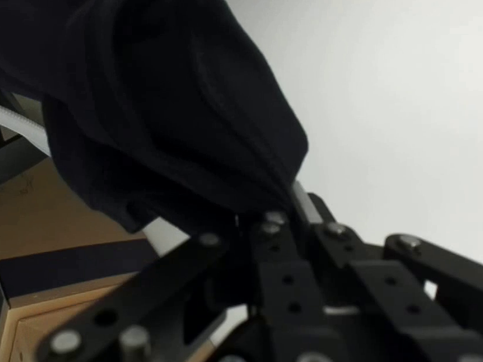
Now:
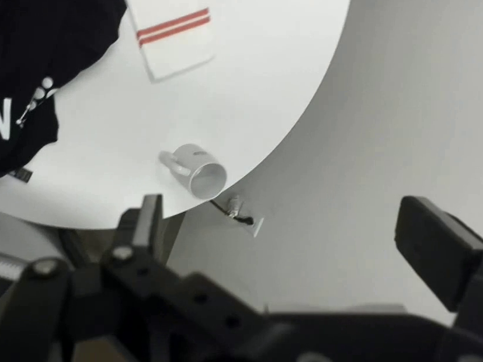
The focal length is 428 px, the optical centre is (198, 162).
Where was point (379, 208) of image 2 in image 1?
[305, 71]
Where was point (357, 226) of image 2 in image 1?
[284, 90]
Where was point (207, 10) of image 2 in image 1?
out of view
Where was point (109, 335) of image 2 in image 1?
on the gripper
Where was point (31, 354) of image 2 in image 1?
on the gripper
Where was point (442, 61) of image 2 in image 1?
out of view
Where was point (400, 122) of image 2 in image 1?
out of view
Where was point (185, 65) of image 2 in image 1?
out of view
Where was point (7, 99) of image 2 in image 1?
out of view
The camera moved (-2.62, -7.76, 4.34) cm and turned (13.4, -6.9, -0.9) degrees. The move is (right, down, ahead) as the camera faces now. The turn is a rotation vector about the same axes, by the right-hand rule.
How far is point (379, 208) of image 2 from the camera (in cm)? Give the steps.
Same point in image 1: (305, 71)
Lens distortion: small
With the camera's turn undone = (305, 71) rotated by (-13.4, 6.9, 0.9) degrees = (360, 173)
Shift in y = 173 - 208 = -35 px
Pixels from centre = 173 - 162 = 11 px
Depth = (focal length × move down - pixels from centre × move ahead) / shift = (428 × (-7.76) - 11 × 4.34) / (-35) = (-3321.28 - 47.74) / (-35) = -3369.02 / (-35) = 96.3 cm
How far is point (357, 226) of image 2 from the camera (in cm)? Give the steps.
Same point in image 1: (284, 90)
Lens distortion: small
With the camera's turn undone = (284, 90) rotated by (-13.4, 6.9, 0.9) degrees = (338, 192)
Shift in y = 192 - 226 = -34 px
Pixels from centre = 192 - 162 = 30 px
Depth = (focal length × move down - pixels from centre × move ahead) / shift = (428 × (-7.76) - 30 × 4.34) / (-34) = (-3321.28 - 130.2) / (-34) = -3451.48 / (-34) = 101.5 cm
